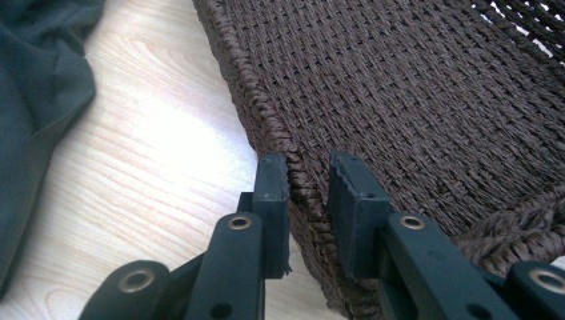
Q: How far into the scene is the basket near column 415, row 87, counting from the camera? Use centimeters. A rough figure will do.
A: 23 centimeters, roughly.
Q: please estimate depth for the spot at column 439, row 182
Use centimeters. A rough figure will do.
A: Close to 20 centimeters.
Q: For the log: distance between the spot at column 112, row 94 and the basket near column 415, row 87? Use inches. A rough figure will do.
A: I'd say 11 inches.
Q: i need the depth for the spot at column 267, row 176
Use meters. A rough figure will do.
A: About 0.09 meters.
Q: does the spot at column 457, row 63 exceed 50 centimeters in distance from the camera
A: Nope
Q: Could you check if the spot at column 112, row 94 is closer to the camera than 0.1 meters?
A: Nope
